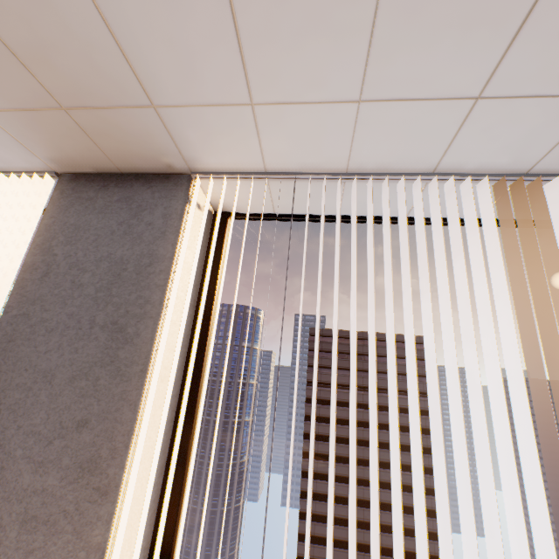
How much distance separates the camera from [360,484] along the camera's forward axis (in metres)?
48.2

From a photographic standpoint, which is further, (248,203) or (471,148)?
(248,203)

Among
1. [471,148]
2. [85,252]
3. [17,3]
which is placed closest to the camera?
[17,3]

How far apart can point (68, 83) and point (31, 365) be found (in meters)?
1.46

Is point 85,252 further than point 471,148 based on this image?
Yes

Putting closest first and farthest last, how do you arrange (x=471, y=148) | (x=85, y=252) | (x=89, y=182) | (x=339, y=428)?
1. (x=471, y=148)
2. (x=85, y=252)
3. (x=89, y=182)
4. (x=339, y=428)

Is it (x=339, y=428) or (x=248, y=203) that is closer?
(x=248, y=203)

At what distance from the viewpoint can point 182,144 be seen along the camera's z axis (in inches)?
63.7

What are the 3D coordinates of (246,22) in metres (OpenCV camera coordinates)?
(-0.12, -0.94, 1.02)

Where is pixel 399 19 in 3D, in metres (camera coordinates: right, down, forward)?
(0.42, -0.91, 0.98)

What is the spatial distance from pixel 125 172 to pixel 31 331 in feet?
3.72

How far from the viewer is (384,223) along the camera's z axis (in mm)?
2191

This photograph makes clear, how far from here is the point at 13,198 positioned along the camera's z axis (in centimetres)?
237

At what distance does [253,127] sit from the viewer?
146 centimetres

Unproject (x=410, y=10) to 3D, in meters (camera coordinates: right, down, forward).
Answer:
(0.44, -0.91, 0.95)

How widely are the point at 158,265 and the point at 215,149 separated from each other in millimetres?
756

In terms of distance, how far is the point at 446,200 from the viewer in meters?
1.88

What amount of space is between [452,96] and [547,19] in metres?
0.32

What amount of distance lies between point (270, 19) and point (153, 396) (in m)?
1.79

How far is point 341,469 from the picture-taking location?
1937 inches

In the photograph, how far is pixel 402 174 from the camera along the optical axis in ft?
5.49

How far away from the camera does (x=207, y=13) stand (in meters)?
1.01

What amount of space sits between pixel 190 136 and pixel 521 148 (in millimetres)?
1744
